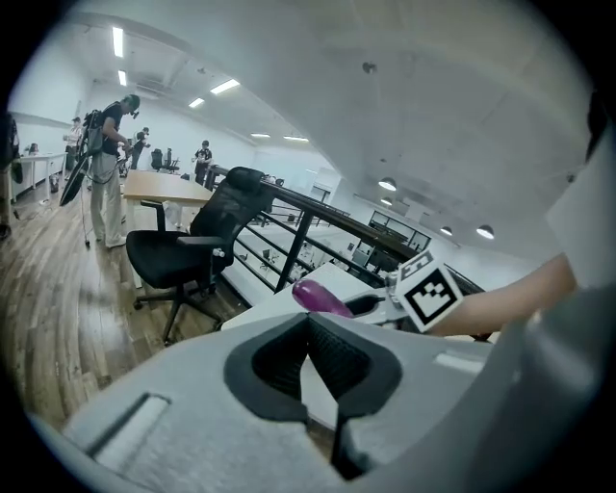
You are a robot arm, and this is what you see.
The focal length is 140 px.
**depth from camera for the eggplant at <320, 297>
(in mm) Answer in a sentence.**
Seen from the camera, the eggplant at <320, 297> lies at a depth of 218 mm.

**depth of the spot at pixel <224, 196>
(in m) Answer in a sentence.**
The z-distance from the camera to the spot at pixel <224, 196> is 0.999 m.

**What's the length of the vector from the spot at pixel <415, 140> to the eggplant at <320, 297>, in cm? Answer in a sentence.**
In the real scene, the spot at pixel <415, 140> and the eggplant at <320, 297> are separated by 465.6 cm, point to point.

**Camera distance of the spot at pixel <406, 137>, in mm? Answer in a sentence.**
Along the camera's viewing axis, the spot at pixel <406, 137> is 2794 mm out.

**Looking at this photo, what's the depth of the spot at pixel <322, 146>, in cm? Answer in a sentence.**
The spot at pixel <322, 146> appears at a camera distance of 315.7 cm.

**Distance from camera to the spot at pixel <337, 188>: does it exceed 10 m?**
no

